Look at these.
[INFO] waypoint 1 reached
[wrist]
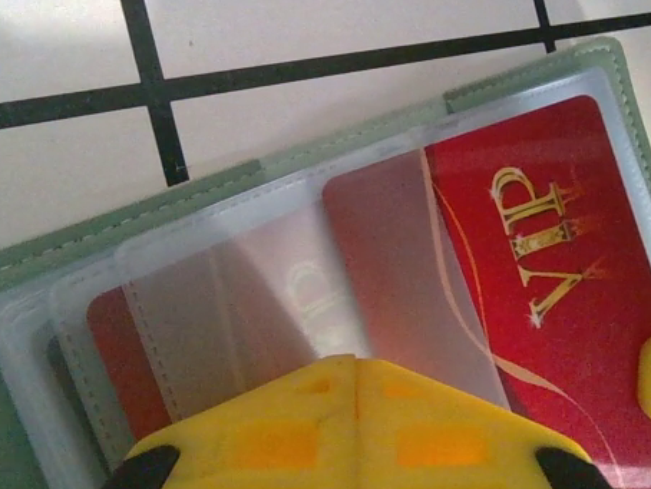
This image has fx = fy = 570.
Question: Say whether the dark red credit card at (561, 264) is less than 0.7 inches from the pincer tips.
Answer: no

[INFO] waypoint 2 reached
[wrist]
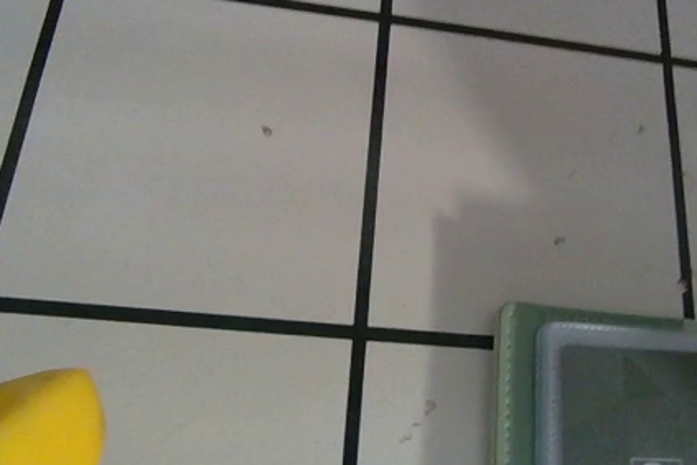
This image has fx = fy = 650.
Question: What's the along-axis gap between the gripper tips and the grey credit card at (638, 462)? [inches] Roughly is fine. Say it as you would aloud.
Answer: two inches

